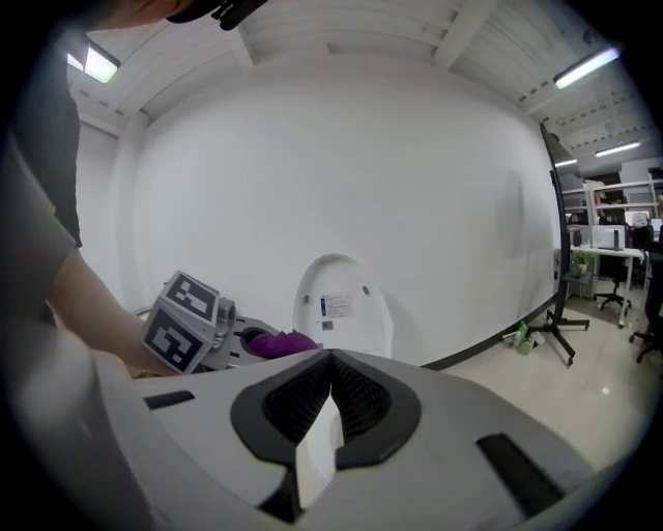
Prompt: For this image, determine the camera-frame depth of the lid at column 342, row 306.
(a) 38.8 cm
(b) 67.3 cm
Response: b

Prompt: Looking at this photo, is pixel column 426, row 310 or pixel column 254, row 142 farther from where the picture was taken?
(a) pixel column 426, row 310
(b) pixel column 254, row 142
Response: a

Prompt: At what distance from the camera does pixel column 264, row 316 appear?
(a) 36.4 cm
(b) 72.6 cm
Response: b

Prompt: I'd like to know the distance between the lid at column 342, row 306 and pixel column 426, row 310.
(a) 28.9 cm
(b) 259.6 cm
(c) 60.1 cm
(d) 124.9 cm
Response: c

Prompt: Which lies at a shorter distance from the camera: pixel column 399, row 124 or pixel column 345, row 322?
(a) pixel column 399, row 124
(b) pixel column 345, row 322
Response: b

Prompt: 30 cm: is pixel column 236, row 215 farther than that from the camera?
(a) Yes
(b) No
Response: a

